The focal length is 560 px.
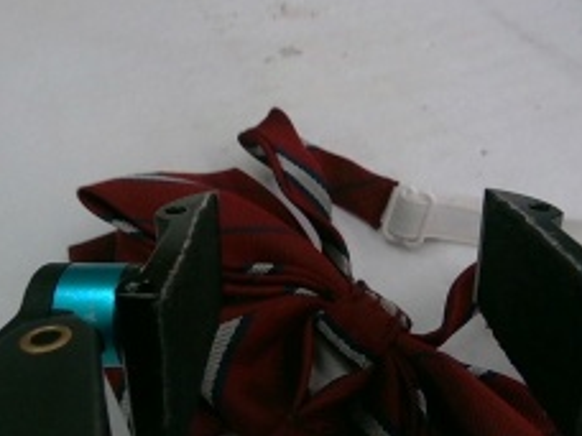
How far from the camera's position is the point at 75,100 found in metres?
0.19

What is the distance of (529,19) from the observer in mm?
242

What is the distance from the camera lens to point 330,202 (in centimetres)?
14.9

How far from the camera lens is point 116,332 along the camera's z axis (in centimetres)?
7.1

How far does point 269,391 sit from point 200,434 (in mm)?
14

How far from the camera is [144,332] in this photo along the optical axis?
2.70 inches

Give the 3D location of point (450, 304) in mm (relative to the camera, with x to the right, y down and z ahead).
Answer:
(36, 20, 127)

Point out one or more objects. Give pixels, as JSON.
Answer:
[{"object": "dark red striped bow tie", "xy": [353, 355]}]

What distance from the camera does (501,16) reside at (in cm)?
24.2

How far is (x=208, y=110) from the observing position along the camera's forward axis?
19.0 centimetres

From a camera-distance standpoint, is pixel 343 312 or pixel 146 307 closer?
pixel 146 307

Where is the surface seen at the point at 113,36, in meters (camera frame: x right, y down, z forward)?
(-0.070, -0.072, 0.219)

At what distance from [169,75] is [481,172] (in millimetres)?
115

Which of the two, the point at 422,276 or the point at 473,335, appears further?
the point at 422,276

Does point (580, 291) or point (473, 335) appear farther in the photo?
point (473, 335)

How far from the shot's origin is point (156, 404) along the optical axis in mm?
70

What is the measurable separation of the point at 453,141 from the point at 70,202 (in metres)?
0.12

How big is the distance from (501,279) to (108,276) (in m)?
0.06
